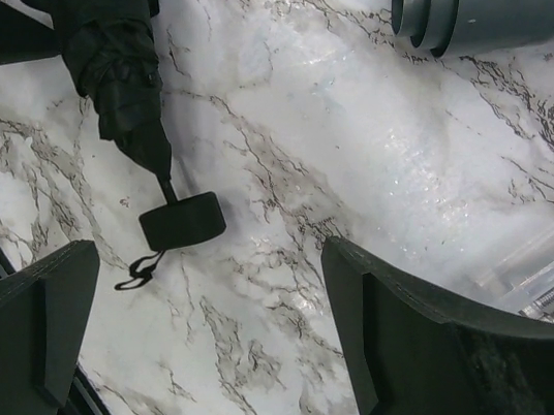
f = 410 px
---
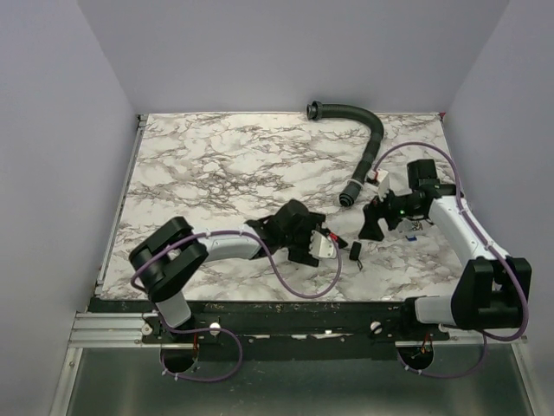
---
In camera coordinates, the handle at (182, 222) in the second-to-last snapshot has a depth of 21.8 centimeters.
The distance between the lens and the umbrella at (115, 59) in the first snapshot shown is 19.7 centimeters.
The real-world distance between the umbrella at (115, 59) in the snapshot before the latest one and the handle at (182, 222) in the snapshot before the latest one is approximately 8.9 centimeters.
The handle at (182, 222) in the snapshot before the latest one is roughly 2.5 centimeters across.
